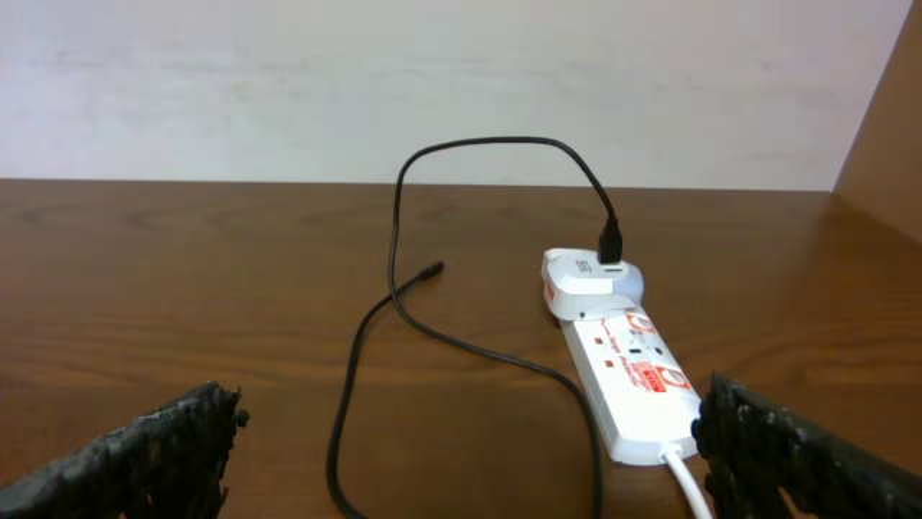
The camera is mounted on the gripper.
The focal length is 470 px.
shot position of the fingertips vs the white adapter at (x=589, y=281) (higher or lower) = lower
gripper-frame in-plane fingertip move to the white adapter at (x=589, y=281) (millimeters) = right 93 and down 83
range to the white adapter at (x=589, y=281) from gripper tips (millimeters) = 256
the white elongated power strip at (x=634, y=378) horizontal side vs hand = right
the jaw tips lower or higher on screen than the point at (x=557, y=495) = higher
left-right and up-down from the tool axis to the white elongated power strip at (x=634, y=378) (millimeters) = right 111 and down 121
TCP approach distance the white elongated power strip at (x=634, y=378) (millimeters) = 165
